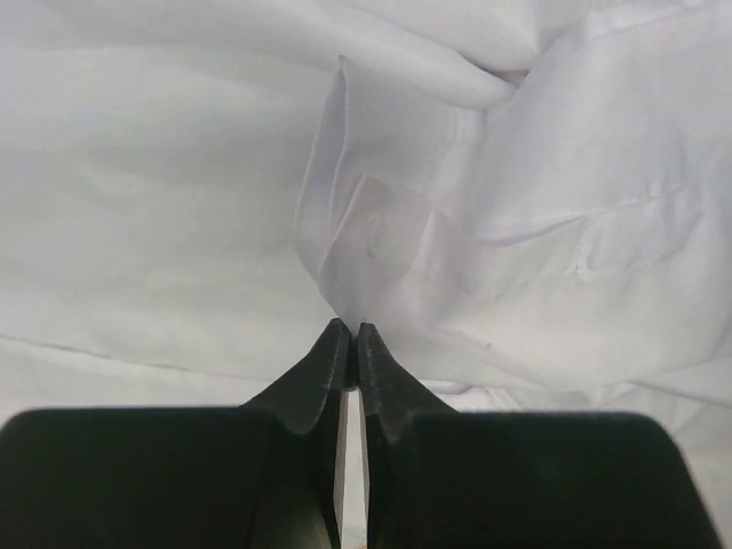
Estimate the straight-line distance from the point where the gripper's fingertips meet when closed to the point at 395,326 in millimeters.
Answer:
40

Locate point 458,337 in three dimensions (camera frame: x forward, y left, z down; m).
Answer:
(0.186, -0.042, 0.025)

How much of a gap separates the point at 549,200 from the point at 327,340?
0.342ft

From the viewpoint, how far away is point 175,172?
0.759 feet

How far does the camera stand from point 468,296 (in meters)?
0.182

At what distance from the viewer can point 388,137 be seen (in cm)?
19.3

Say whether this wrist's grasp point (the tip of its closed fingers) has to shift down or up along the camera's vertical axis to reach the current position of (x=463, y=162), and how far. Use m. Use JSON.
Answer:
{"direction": "up", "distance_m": 0.068}

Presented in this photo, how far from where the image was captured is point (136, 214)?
0.240 m

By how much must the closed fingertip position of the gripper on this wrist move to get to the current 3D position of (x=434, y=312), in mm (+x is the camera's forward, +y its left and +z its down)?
(36, -33, -4)

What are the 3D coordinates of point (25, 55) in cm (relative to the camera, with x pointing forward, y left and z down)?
(21.8, 16.3, -11.0)

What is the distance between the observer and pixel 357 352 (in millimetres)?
115

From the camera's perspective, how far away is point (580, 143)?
0.165 meters

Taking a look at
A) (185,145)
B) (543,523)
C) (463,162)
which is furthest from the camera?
(185,145)

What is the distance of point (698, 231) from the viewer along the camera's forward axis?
0.175 meters

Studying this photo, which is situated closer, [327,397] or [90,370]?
[327,397]

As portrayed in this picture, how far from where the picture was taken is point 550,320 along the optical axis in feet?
0.604

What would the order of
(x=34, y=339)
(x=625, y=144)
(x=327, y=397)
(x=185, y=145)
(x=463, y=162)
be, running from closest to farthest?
1. (x=327, y=397)
2. (x=625, y=144)
3. (x=463, y=162)
4. (x=185, y=145)
5. (x=34, y=339)

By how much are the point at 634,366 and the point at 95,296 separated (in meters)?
0.278

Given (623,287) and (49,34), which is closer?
(623,287)

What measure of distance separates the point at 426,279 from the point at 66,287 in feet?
0.679

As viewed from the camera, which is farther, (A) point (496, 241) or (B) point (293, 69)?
(B) point (293, 69)

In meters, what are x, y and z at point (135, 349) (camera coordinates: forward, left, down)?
(0.264, 0.131, 0.042)

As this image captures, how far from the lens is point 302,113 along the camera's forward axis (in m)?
0.220

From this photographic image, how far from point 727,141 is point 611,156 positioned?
0.155 feet

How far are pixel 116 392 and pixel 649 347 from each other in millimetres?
289

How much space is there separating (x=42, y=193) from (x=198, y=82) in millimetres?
107

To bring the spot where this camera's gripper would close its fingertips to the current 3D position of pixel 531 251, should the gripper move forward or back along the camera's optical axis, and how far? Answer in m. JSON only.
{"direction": "forward", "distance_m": 0.023}
